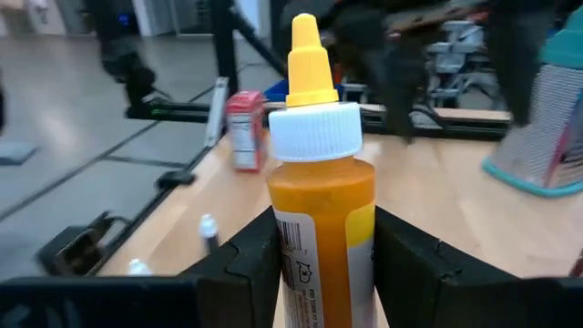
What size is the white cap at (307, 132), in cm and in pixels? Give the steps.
True span ~ 2.6 cm
Opposite edges: (271, 137), (361, 127)
Span in the image = sqrt((361 - 271)**2 + (137 - 127)**2) = 91 px
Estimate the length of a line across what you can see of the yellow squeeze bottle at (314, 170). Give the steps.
True span ~ 2.9 cm
Opposite edges: (273, 171), (373, 170)
Span in the image = sqrt((373 - 273)**2 + (171 - 170)**2) = 100 px
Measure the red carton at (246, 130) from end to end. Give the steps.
True span ~ 12.8 cm
Opposite edges: (243, 91), (249, 170)
Span in the image = sqrt((249 - 243)**2 + (170 - 91)**2) = 79 px
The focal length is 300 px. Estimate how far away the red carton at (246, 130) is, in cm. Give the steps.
Depth = focal length * true span / span in the image = 300 * 12.8 / 79 = 48.6 cm
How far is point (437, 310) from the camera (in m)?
0.059
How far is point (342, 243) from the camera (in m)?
0.080
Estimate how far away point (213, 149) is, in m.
0.575
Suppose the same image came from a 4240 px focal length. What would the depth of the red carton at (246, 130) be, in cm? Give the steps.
Depth = focal length * true span / span in the image = 4240 * 12.8 / 79 = 687.0 cm
